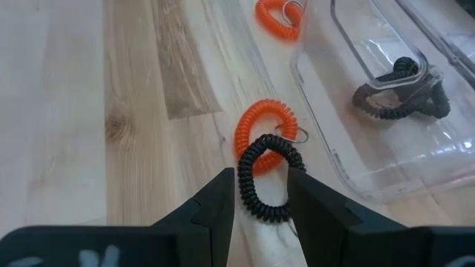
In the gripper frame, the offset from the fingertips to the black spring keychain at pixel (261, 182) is 0.5cm to the right, 3.1cm down and 4.4cm forward.
